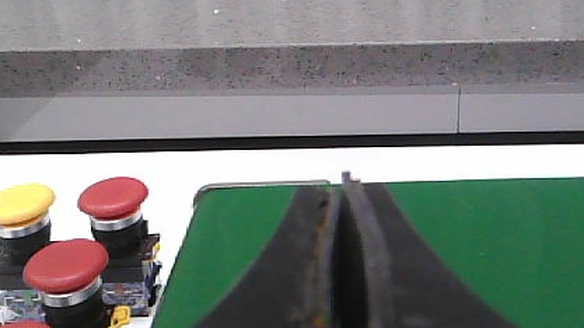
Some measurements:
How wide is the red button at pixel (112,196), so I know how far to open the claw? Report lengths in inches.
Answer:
About 1.4 in across.
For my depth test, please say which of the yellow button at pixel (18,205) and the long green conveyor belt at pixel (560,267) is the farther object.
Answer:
Looks like the yellow button.
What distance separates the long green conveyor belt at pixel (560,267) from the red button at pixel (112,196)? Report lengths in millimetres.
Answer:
roughly 242 mm
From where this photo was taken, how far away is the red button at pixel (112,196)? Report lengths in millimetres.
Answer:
Around 390 mm.
